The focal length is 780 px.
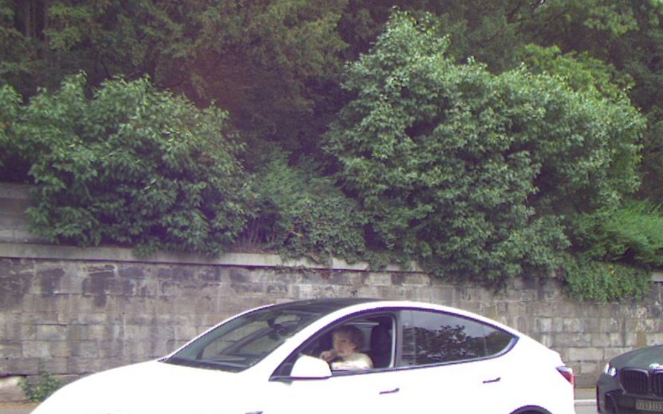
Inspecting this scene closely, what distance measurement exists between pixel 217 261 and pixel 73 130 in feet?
10.3

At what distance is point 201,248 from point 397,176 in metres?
3.92

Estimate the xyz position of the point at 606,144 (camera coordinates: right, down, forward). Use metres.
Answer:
(5.44, -1.14, 17.17)

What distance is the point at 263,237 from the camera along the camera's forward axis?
1365 cm

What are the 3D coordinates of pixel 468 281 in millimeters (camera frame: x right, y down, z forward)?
(2663, 1448, 16096)

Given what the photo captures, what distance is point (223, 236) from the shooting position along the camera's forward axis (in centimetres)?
1324

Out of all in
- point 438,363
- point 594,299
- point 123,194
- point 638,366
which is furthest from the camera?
point 594,299

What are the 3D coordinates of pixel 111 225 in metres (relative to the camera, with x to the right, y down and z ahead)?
(-3.44, 0.25, 12.02)

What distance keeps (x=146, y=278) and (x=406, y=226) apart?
5.18 metres

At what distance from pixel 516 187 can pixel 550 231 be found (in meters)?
1.56

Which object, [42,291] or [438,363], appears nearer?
[438,363]

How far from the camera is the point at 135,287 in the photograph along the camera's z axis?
1218cm

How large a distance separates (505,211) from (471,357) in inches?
388

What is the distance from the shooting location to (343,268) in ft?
47.4

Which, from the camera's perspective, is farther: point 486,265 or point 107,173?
point 486,265

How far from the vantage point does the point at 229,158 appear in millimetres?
13501

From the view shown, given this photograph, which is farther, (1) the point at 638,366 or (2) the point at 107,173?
(2) the point at 107,173

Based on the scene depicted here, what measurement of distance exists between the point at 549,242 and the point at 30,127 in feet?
35.3

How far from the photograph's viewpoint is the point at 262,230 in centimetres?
1391

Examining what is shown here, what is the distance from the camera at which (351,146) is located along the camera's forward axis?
1524cm

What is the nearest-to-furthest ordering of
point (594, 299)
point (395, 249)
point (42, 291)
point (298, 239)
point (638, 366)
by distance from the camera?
point (638, 366), point (42, 291), point (298, 239), point (395, 249), point (594, 299)

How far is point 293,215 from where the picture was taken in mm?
13769

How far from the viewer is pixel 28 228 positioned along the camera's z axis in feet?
36.4
